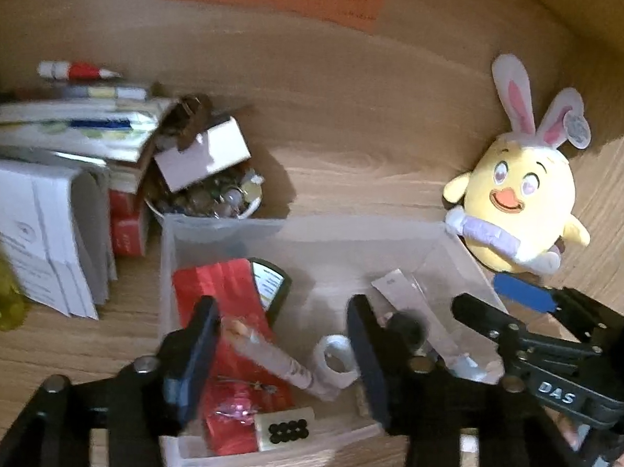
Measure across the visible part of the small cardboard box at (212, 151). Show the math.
Physical span ≈ 7.2 cm
Edges: (162, 177), (242, 136)
Span in pixels = √((242 − 162)² + (177 − 136)²) = 90 px
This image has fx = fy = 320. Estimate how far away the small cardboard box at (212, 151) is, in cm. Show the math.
Depth = focal length × physical span ÷ span in pixels = 320 × 7.2 ÷ 90 = 25.6 cm
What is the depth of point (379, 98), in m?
0.320
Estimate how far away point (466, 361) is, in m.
0.215
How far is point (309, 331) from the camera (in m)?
0.255
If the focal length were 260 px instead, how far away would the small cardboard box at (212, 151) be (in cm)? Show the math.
Depth = focal length × physical span ÷ span in pixels = 260 × 7.2 ÷ 90 = 20.8 cm
